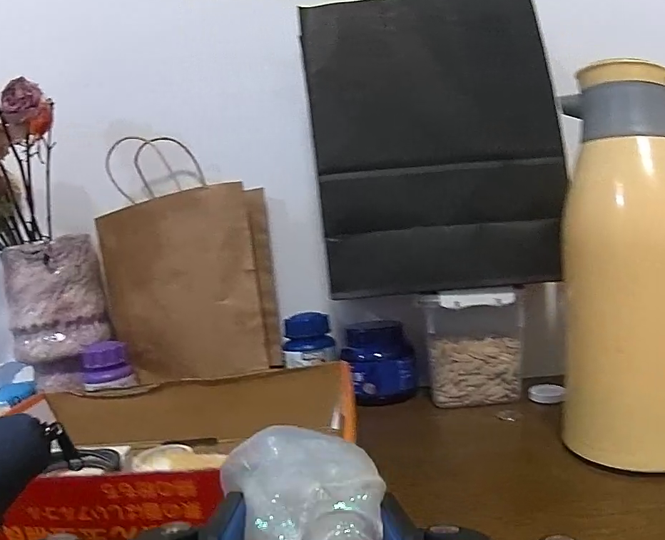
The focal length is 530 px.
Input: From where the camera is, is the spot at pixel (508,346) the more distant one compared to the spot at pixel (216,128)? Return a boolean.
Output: False
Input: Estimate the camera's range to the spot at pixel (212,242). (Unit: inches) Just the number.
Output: 23.0
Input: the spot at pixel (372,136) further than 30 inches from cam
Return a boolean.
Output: False
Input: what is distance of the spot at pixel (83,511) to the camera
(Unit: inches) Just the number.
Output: 10.6
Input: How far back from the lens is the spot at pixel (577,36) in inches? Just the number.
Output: 23.2
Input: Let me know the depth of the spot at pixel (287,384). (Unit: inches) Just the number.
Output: 19.3
